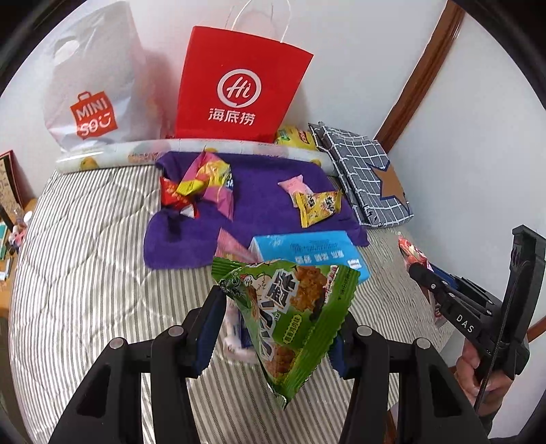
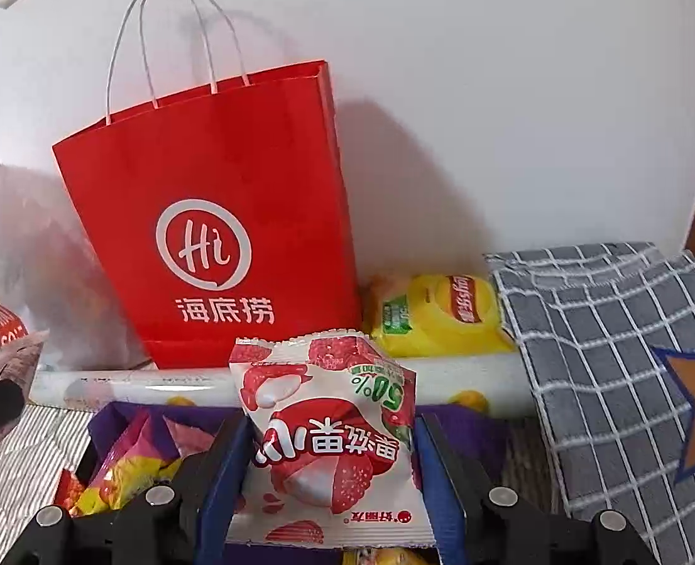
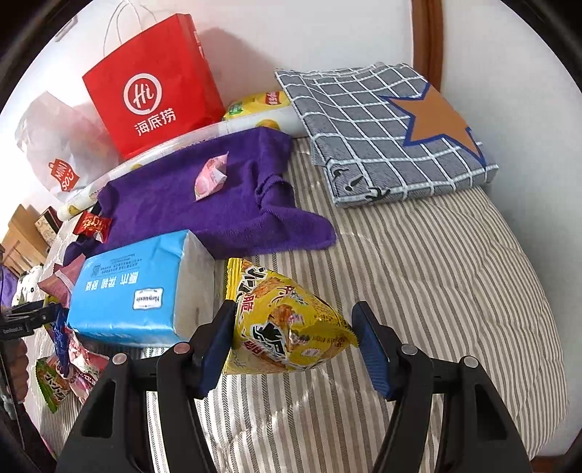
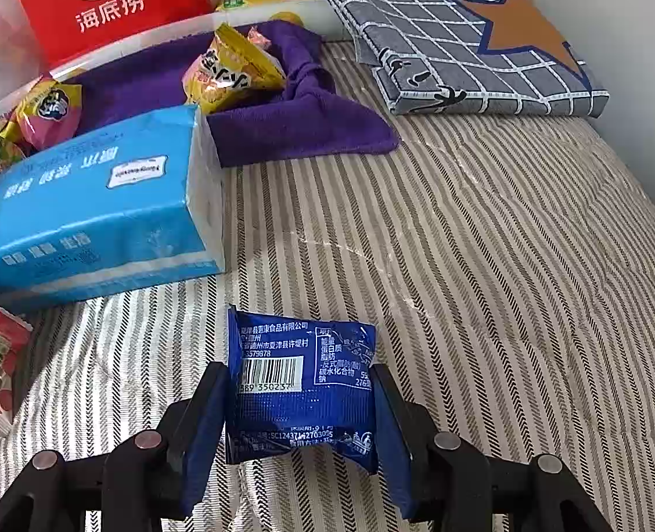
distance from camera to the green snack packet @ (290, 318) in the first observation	8.1 centimetres
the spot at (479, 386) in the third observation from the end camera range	29.1 centimetres
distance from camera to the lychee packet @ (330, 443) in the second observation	9.7 centimetres
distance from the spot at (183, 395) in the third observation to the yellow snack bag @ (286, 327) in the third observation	4.9 centimetres
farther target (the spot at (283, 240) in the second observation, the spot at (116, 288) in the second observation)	the spot at (116, 288) in the second observation
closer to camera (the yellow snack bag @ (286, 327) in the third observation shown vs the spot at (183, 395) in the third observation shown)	the spot at (183, 395) in the third observation shown
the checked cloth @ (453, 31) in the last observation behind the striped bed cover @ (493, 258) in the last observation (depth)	11.3 centimetres
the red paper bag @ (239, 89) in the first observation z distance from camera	32.5 centimetres
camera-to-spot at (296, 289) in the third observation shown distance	10.4 centimetres
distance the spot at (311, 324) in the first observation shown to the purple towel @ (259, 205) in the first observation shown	30.1 centimetres
